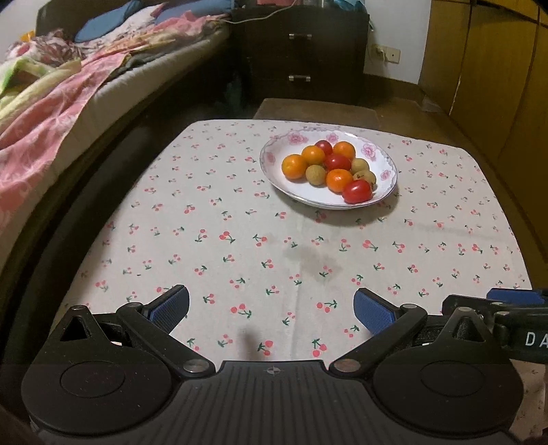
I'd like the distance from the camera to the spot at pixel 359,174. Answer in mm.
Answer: Somewhere near 307 mm.
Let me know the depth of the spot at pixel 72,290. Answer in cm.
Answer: It's about 22.8 cm away.
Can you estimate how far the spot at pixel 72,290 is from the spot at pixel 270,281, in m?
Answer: The distance is about 0.236 m.
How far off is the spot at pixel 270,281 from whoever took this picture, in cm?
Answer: Estimated at 24.9 cm.
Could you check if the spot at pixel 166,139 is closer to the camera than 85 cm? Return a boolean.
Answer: True
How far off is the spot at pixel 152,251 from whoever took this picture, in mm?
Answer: 269 mm, roughly.
